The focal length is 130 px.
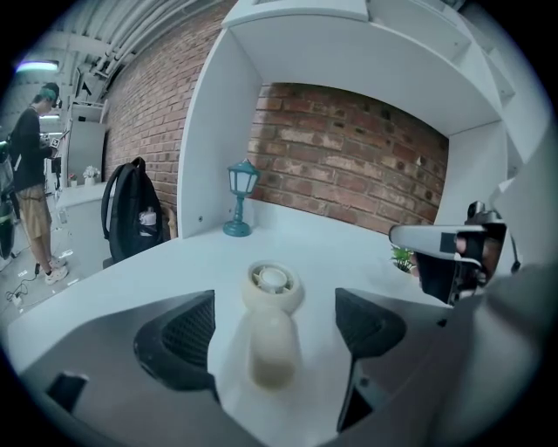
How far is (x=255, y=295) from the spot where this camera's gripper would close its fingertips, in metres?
0.061

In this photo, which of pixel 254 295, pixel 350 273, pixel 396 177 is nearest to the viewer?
pixel 254 295

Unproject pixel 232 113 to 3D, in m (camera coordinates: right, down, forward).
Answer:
(-0.120, -0.288, 0.274)

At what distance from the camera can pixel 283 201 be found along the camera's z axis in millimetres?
501

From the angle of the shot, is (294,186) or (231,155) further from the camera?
(294,186)

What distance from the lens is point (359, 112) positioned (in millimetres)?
347

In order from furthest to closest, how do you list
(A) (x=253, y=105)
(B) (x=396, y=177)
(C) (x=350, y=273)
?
(B) (x=396, y=177)
(A) (x=253, y=105)
(C) (x=350, y=273)

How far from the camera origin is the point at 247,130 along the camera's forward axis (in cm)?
36.3

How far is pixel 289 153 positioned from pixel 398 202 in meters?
0.454

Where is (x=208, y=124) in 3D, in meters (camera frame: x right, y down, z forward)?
(-0.150, -0.216, 0.225)

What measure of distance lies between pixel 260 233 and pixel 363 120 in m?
0.540

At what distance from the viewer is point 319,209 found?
0.478 meters

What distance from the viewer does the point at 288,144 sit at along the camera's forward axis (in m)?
0.441

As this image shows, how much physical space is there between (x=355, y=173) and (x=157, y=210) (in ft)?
2.898

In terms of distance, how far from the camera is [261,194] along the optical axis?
51.3cm

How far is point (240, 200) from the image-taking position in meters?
0.331

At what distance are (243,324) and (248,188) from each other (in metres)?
0.274

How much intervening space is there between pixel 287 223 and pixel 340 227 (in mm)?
174

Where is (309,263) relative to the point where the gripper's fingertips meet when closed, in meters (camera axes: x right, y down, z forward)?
(0.064, 0.035, 0.182)

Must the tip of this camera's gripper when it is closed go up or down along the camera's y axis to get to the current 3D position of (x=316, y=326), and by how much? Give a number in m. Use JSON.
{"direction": "down", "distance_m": 0.079}

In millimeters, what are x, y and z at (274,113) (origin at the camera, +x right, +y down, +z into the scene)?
(-17, -426, 416)

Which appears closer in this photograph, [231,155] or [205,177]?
[205,177]

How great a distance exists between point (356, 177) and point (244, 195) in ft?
1.270

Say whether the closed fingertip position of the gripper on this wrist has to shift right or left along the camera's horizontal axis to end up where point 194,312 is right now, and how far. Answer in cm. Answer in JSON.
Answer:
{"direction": "left", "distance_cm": 5.0}

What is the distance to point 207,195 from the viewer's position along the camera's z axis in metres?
0.299

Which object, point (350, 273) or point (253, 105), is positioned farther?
point (253, 105)

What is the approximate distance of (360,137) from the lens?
14.77 inches
